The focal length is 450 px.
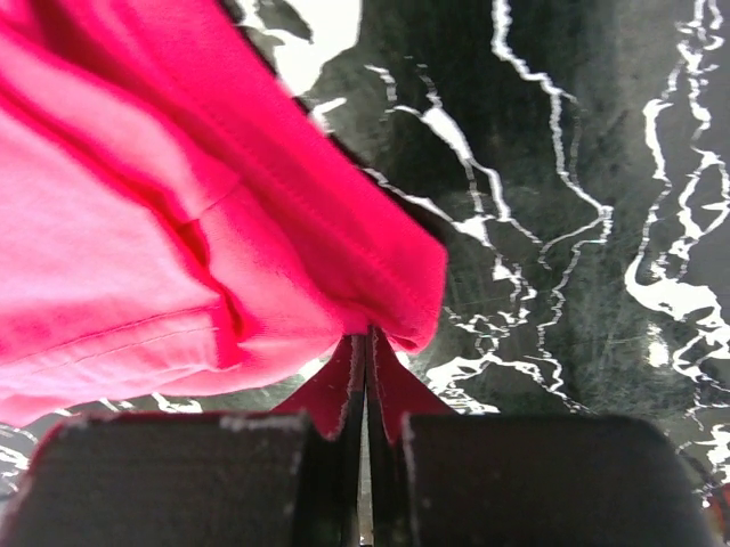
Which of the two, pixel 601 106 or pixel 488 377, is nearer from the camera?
pixel 601 106

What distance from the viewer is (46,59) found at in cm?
10.4

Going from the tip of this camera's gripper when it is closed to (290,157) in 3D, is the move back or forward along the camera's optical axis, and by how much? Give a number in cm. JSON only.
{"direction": "back", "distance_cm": 2.8}

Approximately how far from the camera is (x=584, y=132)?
109 millimetres

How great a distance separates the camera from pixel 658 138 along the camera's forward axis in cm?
10.8

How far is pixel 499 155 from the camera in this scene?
116 millimetres

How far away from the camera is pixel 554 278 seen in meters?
0.142

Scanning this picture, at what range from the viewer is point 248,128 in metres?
0.116

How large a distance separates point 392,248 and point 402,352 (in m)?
0.055

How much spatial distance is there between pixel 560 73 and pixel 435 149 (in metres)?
0.033

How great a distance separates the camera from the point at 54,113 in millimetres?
111

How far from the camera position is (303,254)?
0.136m

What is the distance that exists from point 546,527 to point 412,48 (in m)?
0.099

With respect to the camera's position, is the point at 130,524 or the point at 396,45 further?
the point at 396,45

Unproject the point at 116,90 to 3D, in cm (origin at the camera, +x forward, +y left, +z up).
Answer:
(10.9, 6.2, 4.6)

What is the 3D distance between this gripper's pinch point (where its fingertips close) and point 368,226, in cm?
3.9

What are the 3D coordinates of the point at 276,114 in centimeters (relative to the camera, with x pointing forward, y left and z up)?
(11.4, 2.4, 4.2)

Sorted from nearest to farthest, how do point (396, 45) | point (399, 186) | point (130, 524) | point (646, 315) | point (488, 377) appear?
point (130, 524), point (396, 45), point (399, 186), point (646, 315), point (488, 377)

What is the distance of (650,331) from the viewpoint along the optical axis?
0.504 ft

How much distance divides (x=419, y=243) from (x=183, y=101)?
0.243ft

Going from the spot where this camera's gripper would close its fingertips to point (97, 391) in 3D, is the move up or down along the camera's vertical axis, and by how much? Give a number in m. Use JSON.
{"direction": "down", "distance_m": 0.030}

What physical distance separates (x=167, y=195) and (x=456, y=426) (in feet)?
0.374

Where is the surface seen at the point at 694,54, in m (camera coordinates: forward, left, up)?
(0.095, -0.070, 0.048)

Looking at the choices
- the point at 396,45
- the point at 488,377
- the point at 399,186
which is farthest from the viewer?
the point at 488,377

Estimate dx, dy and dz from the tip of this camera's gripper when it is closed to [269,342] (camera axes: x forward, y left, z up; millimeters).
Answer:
(3, 32, -2)

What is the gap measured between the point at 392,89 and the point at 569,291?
8.6 centimetres

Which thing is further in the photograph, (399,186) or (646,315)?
(646,315)
